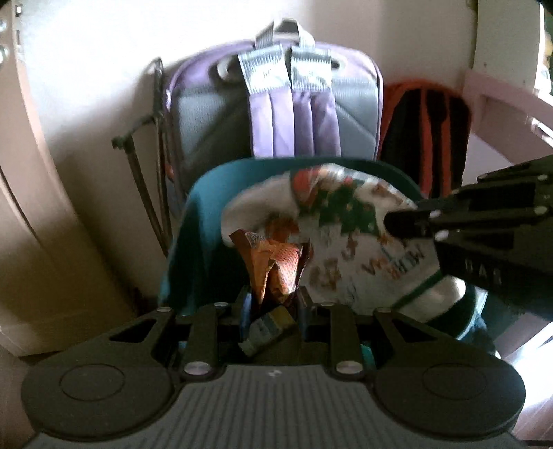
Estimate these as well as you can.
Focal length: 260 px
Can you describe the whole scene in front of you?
My black gripper is in front of an open teal container, with a crumpled orange-brown item at my fingertips. Inside the container is a white, crumpled sheet-like item with red and green printing. Behind it are a grey and lavender backpack and a red and black striped item, near a pale wall.
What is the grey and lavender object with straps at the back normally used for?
Carrying belongings on your back
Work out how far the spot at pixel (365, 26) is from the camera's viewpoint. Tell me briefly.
Around 0.358 meters.
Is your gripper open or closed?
Mostly closed, with a small gap
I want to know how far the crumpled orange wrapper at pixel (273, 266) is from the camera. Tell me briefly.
Approximately 0.138 meters.
